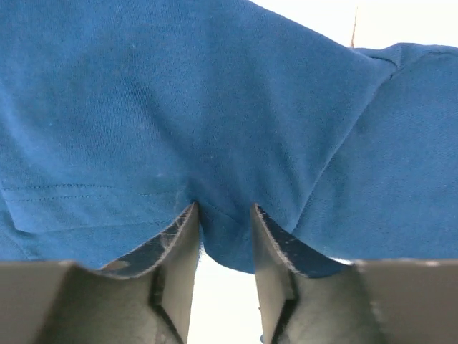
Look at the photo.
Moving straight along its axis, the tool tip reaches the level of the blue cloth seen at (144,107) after 34 mm.
